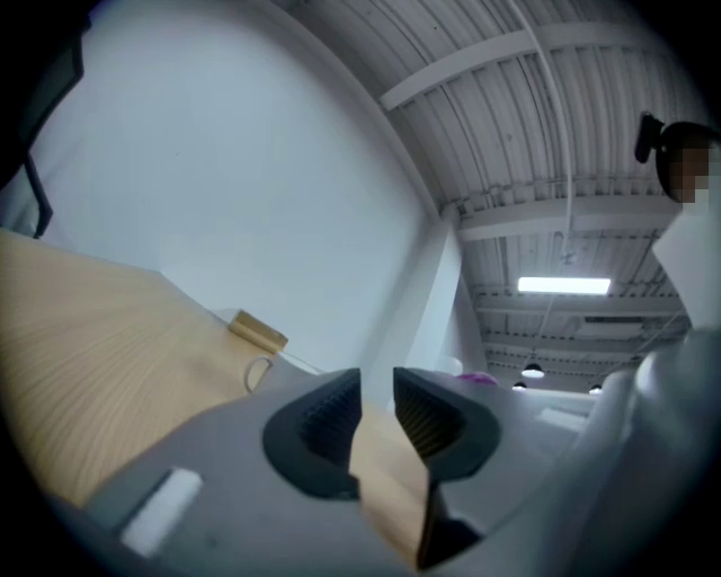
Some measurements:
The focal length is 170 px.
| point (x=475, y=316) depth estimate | 2.9 m |
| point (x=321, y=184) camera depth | 0.8 m |
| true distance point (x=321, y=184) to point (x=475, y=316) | 3.3 m |
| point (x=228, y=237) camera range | 0.6 m |
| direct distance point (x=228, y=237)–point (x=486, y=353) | 5.1 m |
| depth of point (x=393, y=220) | 1.3 m |
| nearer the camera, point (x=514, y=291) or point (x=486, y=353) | point (x=514, y=291) |
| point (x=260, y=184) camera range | 0.6 m |
